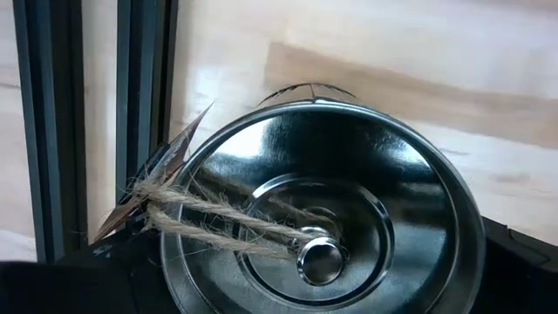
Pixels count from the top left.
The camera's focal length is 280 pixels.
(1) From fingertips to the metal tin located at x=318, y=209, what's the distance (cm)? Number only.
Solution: 3.3
